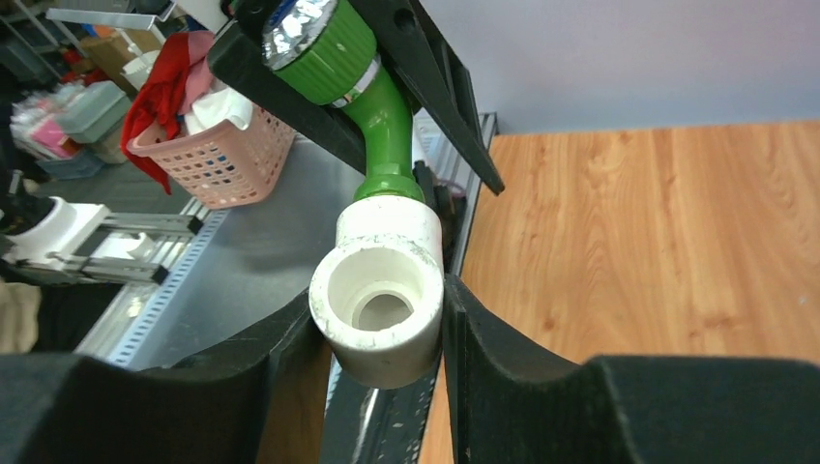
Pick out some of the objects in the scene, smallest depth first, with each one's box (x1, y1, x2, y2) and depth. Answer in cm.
1. pink plastic basket: [129, 105, 295, 209]; 68.7 cm
2. red cloth: [121, 31, 214, 194]; 69.3 cm
3. cardboard box: [80, 30, 161, 97]; 291.1 cm
4. gray plastic container: [56, 81, 131, 143]; 293.2 cm
5. gray plastic container: [36, 149, 104, 180]; 295.4 cm
6. cardboard box: [71, 58, 97, 75]; 312.8 cm

